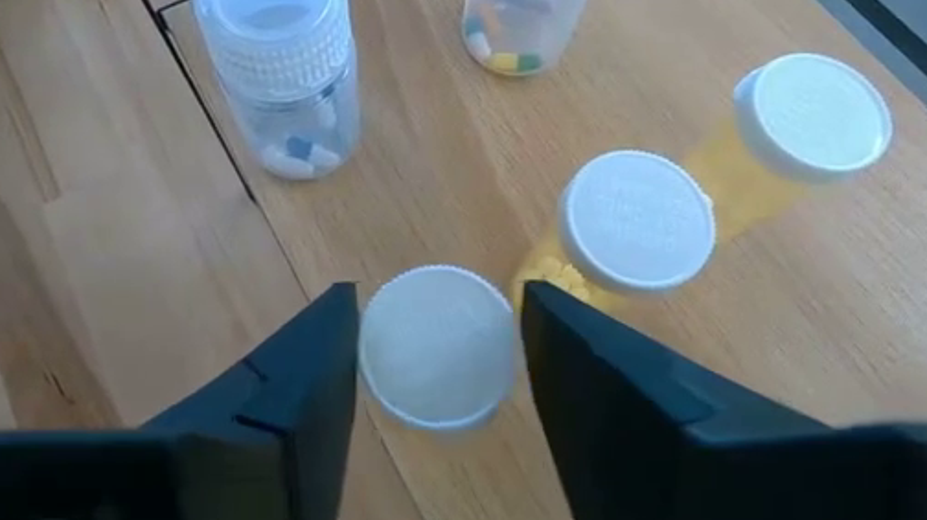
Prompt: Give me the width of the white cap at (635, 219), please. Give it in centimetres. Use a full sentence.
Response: Width-wise, the white cap at (635, 219) comes in at 2.7 cm.

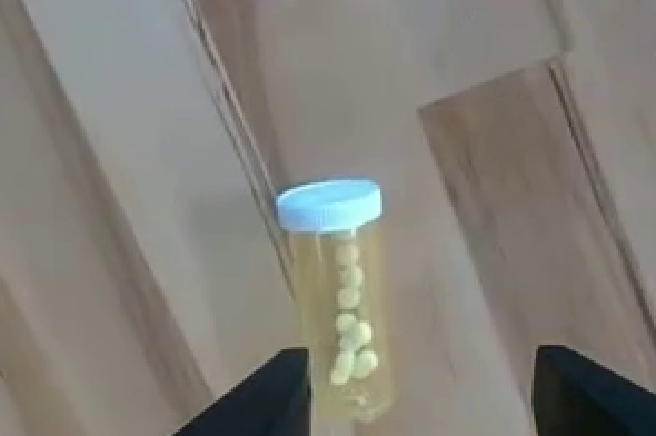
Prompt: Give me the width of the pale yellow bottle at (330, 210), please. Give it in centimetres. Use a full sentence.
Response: Width-wise, the pale yellow bottle at (330, 210) comes in at 2.3 cm.

